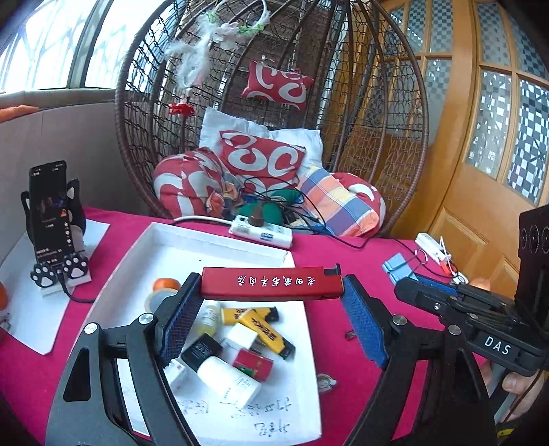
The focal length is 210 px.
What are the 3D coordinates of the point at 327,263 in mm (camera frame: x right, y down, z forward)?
(119, 84, 437)

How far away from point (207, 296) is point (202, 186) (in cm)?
41.4

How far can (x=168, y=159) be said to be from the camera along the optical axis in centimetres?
47.0

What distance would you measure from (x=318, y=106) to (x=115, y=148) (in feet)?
3.111

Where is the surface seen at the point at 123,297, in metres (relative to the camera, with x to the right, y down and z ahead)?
(-0.203, 0.100, 0.224)

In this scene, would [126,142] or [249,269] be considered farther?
[126,142]

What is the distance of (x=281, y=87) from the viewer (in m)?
0.811

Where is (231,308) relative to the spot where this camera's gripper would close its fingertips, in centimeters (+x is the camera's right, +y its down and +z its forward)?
(-5.3, 7.9, 13.5)

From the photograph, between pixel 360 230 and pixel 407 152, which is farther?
pixel 407 152

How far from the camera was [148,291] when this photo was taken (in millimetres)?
254

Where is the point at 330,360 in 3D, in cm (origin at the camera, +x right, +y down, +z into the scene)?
(8.1, 18.7, 23.9)

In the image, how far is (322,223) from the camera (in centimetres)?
64.1

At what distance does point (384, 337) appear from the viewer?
0.064 meters

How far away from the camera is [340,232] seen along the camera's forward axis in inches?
23.30

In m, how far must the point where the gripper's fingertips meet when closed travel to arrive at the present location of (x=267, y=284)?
0.021

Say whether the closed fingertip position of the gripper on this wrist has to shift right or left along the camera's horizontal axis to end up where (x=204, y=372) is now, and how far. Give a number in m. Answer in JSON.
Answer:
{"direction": "left", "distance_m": 0.066}

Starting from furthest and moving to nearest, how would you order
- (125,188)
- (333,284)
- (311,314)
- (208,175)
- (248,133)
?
1. (248,133)
2. (125,188)
3. (208,175)
4. (311,314)
5. (333,284)

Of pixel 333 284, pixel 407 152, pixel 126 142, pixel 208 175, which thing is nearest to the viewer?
pixel 333 284

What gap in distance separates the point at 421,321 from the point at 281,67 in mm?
1102

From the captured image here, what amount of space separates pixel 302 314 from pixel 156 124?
67.4cm

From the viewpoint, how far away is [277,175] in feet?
2.816

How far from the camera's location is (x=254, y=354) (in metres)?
0.202

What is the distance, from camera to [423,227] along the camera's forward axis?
67.9 cm

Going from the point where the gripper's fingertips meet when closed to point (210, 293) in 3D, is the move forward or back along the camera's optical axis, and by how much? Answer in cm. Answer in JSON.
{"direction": "back", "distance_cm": 2.5}

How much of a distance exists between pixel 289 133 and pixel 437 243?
0.816m

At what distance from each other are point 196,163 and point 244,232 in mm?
238

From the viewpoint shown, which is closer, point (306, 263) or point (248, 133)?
point (306, 263)
